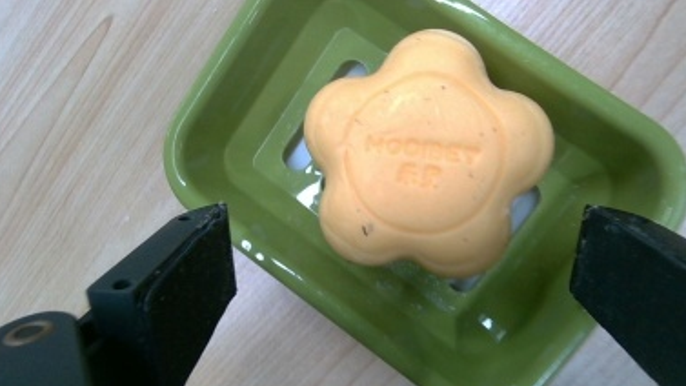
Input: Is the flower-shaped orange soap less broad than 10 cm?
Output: yes
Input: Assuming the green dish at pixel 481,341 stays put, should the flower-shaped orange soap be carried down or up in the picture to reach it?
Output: down
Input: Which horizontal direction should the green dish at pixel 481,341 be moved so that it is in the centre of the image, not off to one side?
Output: left
